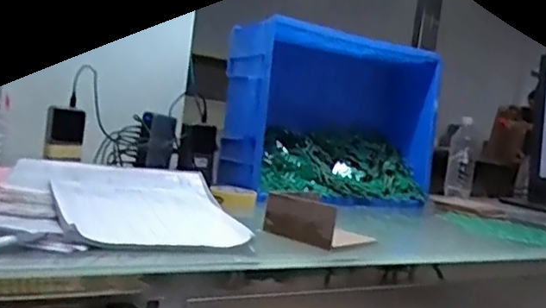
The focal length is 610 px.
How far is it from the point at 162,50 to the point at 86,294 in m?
0.608

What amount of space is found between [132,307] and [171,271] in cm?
5.6

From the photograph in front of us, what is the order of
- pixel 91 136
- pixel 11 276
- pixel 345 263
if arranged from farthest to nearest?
1. pixel 91 136
2. pixel 345 263
3. pixel 11 276

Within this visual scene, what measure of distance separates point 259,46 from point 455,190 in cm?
77.8

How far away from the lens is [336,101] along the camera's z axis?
1.345m

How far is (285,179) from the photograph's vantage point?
1.223m

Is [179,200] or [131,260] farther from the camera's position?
[179,200]

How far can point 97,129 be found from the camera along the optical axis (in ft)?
3.414

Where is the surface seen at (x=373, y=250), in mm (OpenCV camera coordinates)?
(140, 134, 843)

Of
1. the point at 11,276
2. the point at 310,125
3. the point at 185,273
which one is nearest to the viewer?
the point at 11,276

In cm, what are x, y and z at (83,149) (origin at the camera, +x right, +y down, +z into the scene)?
(-32.7, -0.7, 105.2)

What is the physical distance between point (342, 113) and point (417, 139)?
185 mm

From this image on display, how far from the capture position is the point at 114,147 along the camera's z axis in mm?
1089

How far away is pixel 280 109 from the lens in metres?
1.250

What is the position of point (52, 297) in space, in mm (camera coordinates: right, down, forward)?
(-228, 148, 630)

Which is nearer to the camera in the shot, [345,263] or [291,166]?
[345,263]

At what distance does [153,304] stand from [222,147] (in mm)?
658

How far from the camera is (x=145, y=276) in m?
0.651

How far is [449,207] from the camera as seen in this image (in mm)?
1363

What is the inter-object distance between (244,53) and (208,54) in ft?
0.475

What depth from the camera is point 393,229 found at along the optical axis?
3.873ft

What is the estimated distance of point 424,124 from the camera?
1.365 metres

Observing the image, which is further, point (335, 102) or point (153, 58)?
point (335, 102)
